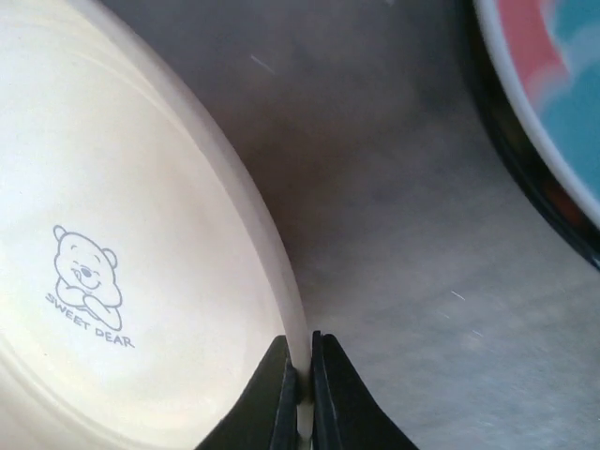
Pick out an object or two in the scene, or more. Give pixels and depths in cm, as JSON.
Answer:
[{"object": "plate", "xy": [123, 235], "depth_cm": 12.0}]

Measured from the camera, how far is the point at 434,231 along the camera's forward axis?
5.27 inches

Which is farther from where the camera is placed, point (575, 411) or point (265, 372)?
point (575, 411)

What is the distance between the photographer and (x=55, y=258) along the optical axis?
0.450 feet

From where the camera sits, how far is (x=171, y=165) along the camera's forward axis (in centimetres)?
10.3

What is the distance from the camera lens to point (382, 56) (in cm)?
12.8

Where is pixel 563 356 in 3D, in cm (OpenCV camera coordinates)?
(9.3, 4.6, 12.6)

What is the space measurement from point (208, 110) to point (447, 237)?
4.39 inches

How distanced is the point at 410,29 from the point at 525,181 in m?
0.064

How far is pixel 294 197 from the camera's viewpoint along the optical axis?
152mm

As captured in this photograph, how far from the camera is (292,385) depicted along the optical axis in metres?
0.072

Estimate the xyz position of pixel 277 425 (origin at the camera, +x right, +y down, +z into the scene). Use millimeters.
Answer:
(-4, 34, 62)

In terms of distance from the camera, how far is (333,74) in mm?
135

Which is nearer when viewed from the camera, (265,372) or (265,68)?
(265,372)

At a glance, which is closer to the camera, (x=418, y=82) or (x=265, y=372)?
(x=265, y=372)

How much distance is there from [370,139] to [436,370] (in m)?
0.095

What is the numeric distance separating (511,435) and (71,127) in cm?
19.1

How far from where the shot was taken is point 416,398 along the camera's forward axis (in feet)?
0.497
